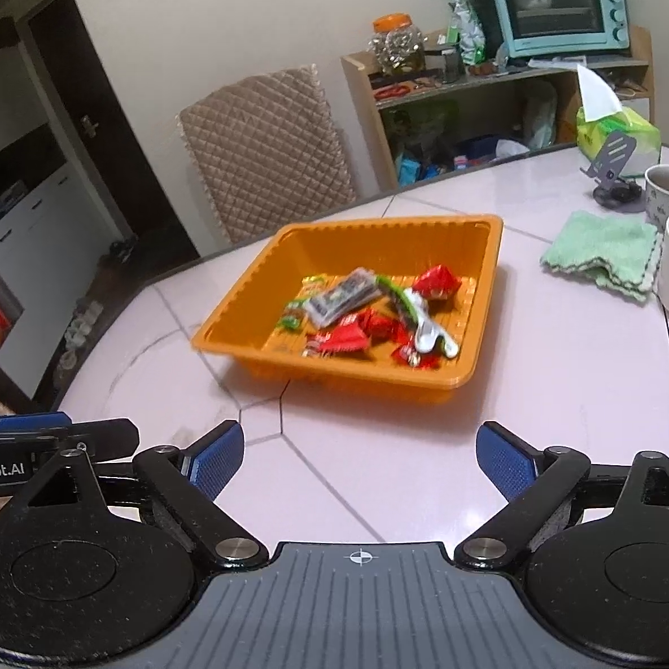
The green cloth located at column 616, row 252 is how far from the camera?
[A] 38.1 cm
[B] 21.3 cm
[A]

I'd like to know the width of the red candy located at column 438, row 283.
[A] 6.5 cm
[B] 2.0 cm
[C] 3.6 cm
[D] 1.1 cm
[C]

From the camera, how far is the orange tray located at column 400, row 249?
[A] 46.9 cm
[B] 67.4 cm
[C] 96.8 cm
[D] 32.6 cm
[A]

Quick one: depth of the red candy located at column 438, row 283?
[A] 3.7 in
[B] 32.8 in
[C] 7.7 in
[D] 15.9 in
[D]

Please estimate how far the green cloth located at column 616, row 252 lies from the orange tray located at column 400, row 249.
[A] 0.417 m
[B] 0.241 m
[B]

